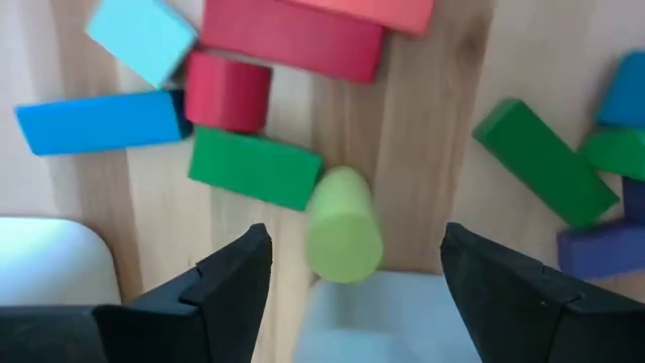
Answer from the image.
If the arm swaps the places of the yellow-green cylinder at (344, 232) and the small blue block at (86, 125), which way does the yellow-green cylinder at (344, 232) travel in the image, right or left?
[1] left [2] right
1
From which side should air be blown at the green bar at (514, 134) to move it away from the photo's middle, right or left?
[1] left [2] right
1
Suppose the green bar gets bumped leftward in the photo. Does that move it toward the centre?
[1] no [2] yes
2
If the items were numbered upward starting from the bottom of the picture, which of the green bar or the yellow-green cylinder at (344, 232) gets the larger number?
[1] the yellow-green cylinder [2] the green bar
2
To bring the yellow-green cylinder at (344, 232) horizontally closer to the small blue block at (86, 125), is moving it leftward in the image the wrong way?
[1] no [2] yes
1
